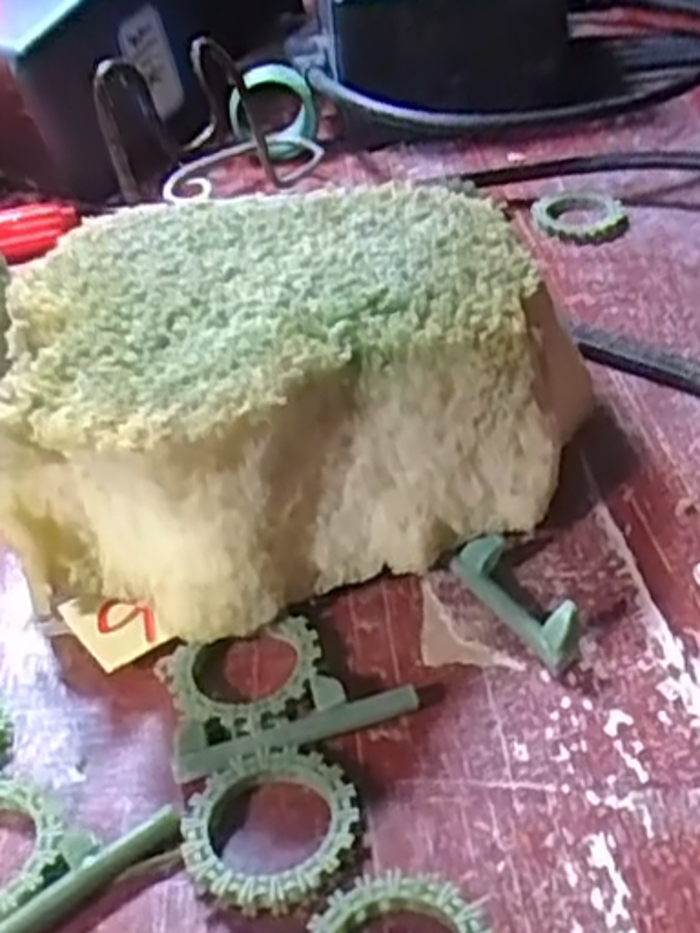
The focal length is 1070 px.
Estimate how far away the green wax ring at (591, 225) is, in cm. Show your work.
Edges: (532, 218), (628, 214)
Real size ≈ 2.8 cm
Apparent size = √((628 − 532)² + (218 − 214)²) = 96 px
Distance = focal length × real size / apparent size = 1070 × 2.8 / 96 = 31.2 cm
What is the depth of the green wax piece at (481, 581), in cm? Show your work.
Edges: (465, 545), (576, 653)
Real size ≈ 2.8 cm
Apparent size = √((576 − 465)² + (653 − 545)²) = 155 px
Distance = focal length × real size / apparent size = 1070 × 2.8 / 155 = 19.3 cm
